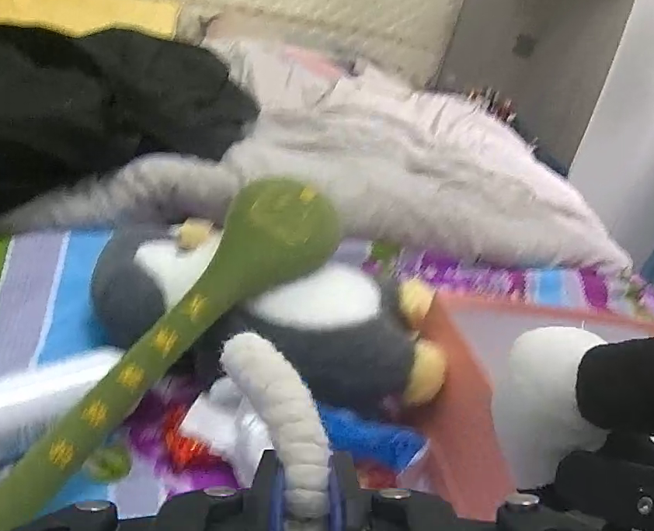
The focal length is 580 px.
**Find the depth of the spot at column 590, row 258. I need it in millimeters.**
978 millimeters

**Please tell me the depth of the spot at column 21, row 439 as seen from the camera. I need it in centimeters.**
35.9 centimeters

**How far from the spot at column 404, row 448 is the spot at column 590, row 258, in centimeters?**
71.7 centimeters

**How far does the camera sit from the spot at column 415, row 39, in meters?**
2.013 meters

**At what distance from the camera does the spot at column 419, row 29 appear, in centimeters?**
200.0 centimeters

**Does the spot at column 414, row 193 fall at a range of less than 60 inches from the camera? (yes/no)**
yes

